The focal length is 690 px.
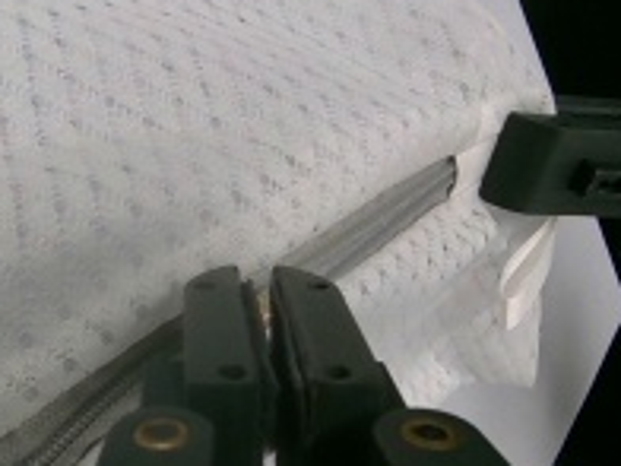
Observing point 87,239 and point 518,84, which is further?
point 518,84

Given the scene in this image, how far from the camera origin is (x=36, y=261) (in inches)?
4.72

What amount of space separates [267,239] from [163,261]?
2.5 centimetres

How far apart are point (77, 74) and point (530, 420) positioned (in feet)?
0.78

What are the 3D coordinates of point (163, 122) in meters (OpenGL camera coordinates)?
(-0.031, 0.023, -0.144)

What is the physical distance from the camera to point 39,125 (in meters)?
0.13

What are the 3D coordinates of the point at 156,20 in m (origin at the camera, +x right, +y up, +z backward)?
(-0.035, 0.049, -0.157)

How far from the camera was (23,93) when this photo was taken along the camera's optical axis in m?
0.13

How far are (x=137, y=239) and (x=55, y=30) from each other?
0.168ft

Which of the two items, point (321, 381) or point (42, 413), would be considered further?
point (42, 413)

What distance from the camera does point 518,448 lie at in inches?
11.19

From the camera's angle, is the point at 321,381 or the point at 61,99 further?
the point at 61,99

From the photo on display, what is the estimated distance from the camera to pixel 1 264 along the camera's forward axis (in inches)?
4.62

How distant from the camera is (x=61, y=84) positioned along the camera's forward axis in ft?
0.45

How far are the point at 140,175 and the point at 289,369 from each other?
70mm

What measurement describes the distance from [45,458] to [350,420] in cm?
5.2

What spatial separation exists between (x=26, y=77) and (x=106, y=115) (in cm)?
1.7

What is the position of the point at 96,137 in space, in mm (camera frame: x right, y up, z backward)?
(-43, 19, -135)

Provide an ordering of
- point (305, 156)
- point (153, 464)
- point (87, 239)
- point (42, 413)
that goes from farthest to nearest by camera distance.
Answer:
point (305, 156)
point (87, 239)
point (42, 413)
point (153, 464)

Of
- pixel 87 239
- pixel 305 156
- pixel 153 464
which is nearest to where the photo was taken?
pixel 153 464

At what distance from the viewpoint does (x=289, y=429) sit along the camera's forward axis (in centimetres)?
7.9

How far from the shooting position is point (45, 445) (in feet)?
0.32

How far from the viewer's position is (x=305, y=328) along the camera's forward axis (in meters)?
0.08
